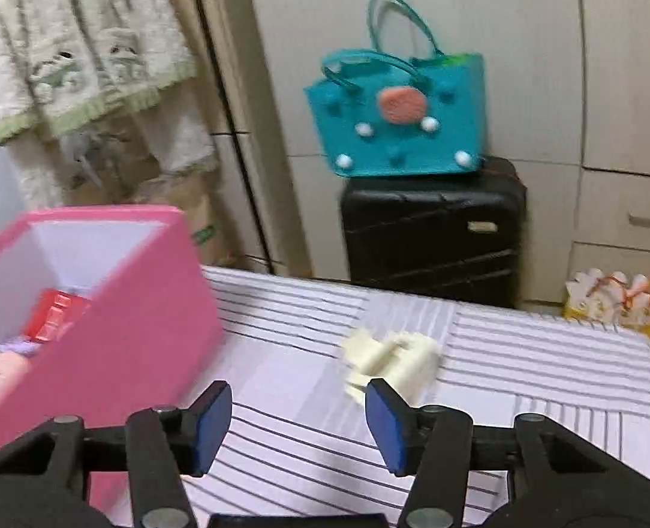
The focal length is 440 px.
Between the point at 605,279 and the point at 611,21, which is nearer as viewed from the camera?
the point at 611,21

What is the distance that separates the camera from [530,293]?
1.082m

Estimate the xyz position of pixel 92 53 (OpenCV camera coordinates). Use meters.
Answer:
(-0.563, -0.533, 0.909)

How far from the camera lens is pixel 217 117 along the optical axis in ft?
4.168

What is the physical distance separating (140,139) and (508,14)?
3.792ft

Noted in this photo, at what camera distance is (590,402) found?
24.1cm

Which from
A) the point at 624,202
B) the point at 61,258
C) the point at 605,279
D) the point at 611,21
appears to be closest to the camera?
the point at 61,258

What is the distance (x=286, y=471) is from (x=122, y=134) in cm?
142.5

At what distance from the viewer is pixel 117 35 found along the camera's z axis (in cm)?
94.8

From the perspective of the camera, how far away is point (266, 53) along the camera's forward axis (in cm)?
97.7

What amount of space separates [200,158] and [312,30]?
56.1 cm

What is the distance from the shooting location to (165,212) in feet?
0.969

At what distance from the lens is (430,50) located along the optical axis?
844 millimetres

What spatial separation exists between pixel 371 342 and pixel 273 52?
0.895 metres

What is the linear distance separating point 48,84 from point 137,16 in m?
0.303

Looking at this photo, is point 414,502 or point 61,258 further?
point 61,258

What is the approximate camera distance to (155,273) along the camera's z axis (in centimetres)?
26.7

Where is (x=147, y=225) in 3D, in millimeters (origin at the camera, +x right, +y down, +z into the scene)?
(-129, -29, 310)

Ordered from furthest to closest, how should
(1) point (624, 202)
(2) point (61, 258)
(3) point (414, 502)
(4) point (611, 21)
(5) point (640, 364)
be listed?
(1) point (624, 202)
(4) point (611, 21)
(2) point (61, 258)
(5) point (640, 364)
(3) point (414, 502)

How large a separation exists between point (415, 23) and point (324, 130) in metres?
0.310

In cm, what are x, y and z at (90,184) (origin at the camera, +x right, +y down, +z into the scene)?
(-83.3, -29.7, 143.3)

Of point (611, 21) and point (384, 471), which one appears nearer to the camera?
point (384, 471)

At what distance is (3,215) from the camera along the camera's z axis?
1.334 meters
